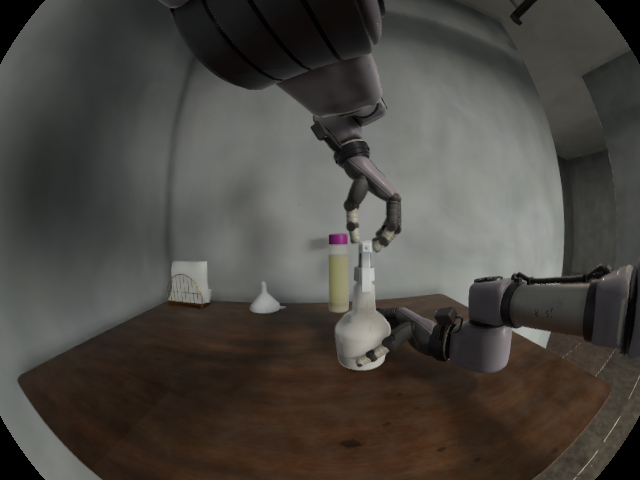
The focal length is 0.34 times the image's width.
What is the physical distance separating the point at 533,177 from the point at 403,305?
100.1cm

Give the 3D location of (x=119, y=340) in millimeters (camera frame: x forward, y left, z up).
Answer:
(336, 488, -245)

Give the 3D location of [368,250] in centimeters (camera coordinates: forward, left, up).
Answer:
(30.1, -6.8, -1.5)

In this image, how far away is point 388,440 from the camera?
0.575 feet

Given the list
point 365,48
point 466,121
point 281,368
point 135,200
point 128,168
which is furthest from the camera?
point 466,121

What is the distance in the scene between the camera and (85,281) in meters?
0.322

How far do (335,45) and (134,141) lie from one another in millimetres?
780

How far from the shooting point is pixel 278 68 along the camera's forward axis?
0.083m

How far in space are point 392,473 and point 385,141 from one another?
2.815 feet

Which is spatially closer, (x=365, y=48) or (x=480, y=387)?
(x=365, y=48)

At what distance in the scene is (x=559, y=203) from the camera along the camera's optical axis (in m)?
0.734

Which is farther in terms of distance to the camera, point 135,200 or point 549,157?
point 549,157

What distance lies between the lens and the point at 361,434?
0.192 meters

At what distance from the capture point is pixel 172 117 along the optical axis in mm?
671

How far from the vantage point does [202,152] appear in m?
0.715

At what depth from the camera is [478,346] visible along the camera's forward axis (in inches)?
8.16

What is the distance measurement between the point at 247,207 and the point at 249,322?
1.259ft

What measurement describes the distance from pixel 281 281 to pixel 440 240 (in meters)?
0.598

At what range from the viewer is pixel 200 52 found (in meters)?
0.062

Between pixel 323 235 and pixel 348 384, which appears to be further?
pixel 323 235

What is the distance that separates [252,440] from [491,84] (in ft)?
5.085

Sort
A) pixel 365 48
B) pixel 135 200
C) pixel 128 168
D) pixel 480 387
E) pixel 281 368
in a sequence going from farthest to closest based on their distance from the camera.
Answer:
pixel 135 200, pixel 128 168, pixel 281 368, pixel 480 387, pixel 365 48

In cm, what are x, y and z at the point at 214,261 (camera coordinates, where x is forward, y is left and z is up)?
(73.4, 38.3, -7.8)
